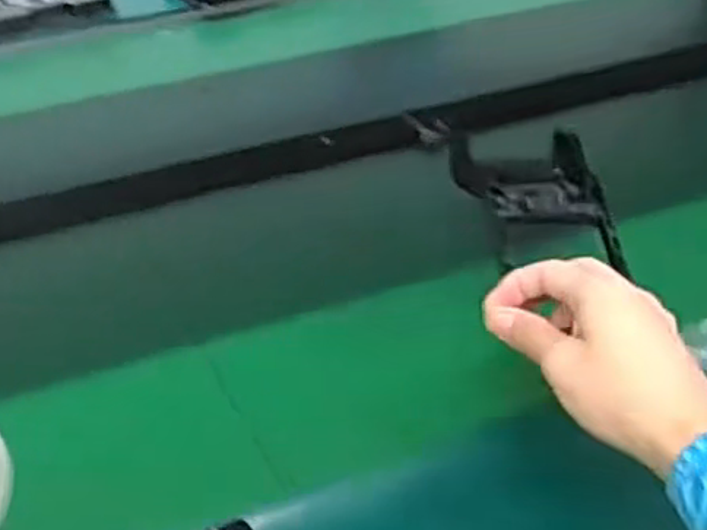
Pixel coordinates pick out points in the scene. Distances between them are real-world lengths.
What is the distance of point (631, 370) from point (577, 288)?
2.03 inches

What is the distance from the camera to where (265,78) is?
2.911 ft

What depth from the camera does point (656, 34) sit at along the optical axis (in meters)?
1.372

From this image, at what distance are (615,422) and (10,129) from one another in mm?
582

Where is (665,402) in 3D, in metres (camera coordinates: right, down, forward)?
(0.136, 0.061, 0.442)

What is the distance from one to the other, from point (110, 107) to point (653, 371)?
0.547 meters

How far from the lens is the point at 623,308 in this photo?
47.0cm

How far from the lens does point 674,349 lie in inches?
18.19

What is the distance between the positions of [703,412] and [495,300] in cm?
11.8

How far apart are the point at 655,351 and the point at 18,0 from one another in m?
0.787

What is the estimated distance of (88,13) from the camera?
3.134 ft

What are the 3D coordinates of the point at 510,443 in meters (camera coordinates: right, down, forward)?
(0.082, 0.097, 0.526)

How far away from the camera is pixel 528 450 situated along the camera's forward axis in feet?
1.715

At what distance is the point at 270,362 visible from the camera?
22.88 inches

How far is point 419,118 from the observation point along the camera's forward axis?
0.810m

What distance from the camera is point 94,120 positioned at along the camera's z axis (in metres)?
0.803

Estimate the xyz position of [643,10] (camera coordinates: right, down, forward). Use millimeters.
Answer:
(395, -360, 1342)
